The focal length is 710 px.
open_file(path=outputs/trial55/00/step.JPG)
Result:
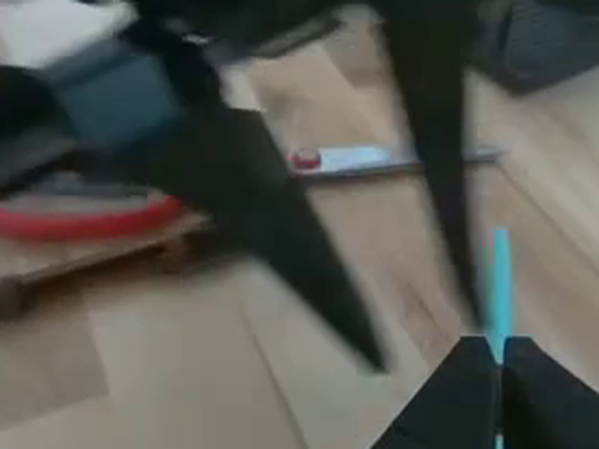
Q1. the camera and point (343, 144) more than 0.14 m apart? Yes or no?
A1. Yes.

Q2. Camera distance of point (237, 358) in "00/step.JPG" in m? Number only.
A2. 0.217

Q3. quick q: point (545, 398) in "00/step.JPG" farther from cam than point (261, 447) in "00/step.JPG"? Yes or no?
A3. No.

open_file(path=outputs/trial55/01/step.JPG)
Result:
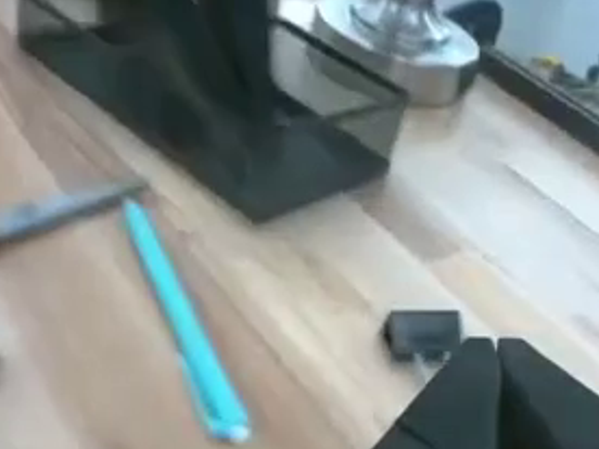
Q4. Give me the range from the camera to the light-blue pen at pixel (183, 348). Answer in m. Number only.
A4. 0.277

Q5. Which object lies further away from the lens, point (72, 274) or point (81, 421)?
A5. point (72, 274)

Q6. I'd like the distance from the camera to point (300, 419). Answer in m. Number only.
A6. 0.259

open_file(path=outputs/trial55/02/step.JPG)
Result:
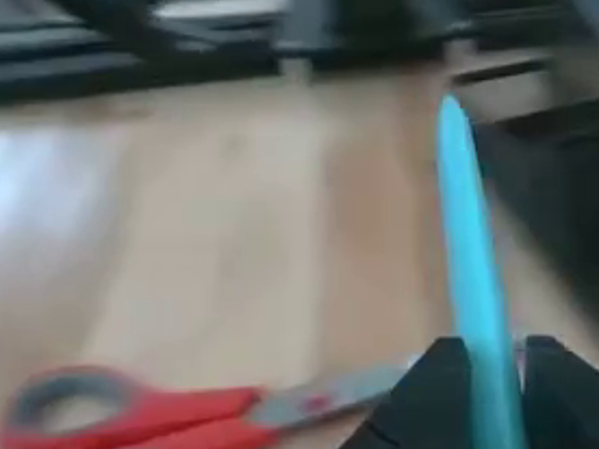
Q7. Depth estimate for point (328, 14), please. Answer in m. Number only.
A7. 0.474

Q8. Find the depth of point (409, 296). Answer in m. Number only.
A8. 0.277

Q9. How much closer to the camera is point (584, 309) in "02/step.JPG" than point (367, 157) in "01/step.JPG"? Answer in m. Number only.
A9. 0.136

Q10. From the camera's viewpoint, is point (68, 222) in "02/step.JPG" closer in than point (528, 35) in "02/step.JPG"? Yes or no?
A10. Yes.

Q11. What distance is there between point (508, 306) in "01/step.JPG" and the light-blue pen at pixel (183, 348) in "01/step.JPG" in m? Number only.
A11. 0.156

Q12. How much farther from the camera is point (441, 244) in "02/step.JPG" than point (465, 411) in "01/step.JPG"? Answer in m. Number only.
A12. 0.225

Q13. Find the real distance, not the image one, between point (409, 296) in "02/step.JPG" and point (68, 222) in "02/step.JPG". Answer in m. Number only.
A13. 0.184

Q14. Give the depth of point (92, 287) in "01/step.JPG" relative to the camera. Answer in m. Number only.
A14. 0.297

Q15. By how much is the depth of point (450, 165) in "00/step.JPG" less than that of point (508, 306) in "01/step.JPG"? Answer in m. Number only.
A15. 0.182

